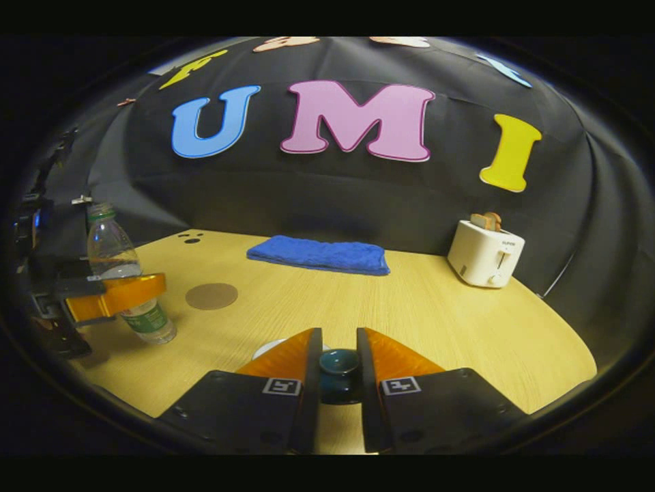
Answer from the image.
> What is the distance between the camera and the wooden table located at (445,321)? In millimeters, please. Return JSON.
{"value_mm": 278}
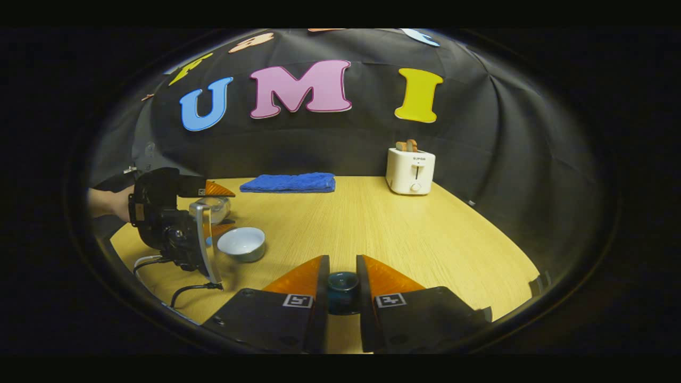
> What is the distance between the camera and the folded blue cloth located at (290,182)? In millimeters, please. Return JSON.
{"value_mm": 523}
